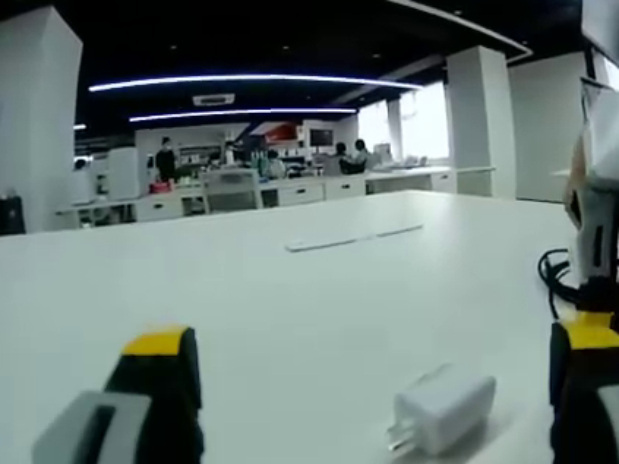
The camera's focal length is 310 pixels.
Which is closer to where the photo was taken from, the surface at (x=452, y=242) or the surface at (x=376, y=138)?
the surface at (x=452, y=242)
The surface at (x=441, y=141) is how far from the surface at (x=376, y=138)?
~129.6 centimetres
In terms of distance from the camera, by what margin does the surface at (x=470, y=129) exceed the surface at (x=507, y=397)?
~391.7 centimetres
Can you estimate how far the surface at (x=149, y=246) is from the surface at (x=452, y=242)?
~64.8 centimetres
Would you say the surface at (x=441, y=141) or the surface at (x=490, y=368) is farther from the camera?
the surface at (x=441, y=141)
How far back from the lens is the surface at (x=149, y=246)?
~65.8 centimetres
